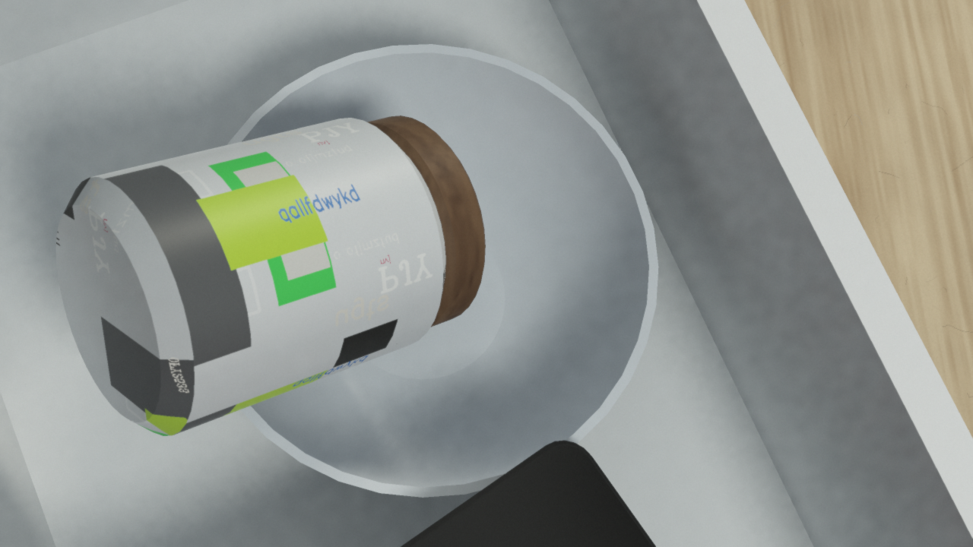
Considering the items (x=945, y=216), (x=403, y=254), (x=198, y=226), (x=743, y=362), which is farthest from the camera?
(x=945, y=216)

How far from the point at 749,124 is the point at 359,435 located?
6.32 inches

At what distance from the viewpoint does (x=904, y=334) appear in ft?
1.085

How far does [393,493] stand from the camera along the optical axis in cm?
37.2

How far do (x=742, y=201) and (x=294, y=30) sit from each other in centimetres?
18.6

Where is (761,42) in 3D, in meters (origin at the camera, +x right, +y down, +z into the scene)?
(0.077, -0.065, 0.349)

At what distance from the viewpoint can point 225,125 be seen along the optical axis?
0.452 m

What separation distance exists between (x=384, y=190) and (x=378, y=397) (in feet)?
0.350

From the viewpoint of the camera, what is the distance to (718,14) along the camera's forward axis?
0.350 m

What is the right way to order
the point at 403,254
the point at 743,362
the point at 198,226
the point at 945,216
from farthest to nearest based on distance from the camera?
the point at 945,216 → the point at 743,362 → the point at 403,254 → the point at 198,226

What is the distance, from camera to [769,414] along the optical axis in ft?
1.387

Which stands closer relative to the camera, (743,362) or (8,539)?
(8,539)

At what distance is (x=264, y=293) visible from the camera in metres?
0.316

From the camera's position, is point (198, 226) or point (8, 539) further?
point (8, 539)

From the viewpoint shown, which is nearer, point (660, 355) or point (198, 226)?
point (198, 226)

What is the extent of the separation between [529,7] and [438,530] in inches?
8.48

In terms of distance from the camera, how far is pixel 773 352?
398mm

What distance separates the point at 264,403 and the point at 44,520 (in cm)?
8.9

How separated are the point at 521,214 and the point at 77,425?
0.168 meters

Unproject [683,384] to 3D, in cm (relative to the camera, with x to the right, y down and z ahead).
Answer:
(7.0, 3.9, 44.3)

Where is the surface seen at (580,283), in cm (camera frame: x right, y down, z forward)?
(3.2, 0.4, 42.9)

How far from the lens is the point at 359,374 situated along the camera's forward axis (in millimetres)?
429

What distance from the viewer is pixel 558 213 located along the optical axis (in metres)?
0.434
